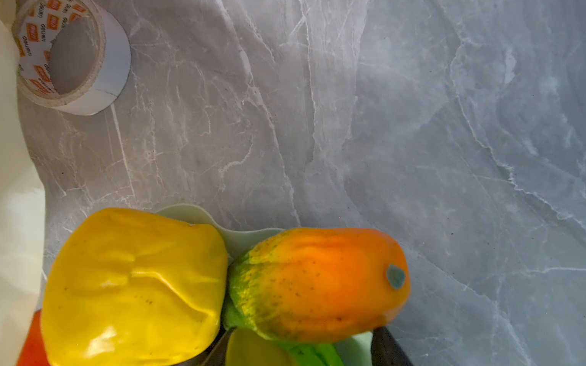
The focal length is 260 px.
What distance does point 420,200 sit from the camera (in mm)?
191

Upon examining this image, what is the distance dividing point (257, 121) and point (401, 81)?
0.119 m

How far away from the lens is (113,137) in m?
0.245

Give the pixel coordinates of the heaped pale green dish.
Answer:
[247,235]

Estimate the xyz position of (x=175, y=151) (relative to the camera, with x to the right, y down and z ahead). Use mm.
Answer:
(-101, -25, 233)

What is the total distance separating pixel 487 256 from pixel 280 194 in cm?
16.4

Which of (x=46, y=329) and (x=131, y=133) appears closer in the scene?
(x=46, y=329)

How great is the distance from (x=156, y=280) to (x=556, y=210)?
25.5cm

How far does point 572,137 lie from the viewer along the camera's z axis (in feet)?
0.563

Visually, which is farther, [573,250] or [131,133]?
[131,133]

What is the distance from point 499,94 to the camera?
0.183 m

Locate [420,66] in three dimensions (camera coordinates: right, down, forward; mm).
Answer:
(99, -84, 195)

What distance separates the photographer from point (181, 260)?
11.4 cm

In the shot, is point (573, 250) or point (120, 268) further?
point (573, 250)

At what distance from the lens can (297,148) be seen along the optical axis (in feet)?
0.694

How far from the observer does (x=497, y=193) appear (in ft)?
0.590

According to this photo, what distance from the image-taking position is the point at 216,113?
22.7 cm

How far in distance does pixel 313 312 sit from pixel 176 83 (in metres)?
0.219
